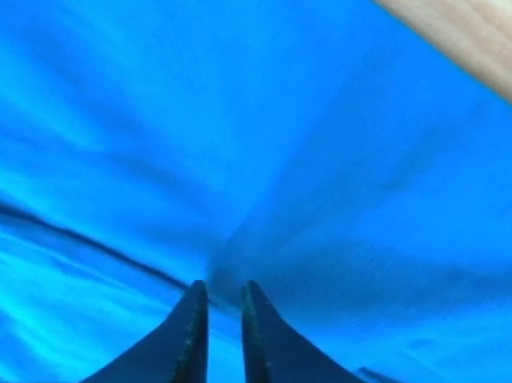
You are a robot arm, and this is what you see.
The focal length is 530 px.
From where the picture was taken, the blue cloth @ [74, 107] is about 133 mm away.
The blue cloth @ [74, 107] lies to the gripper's left.
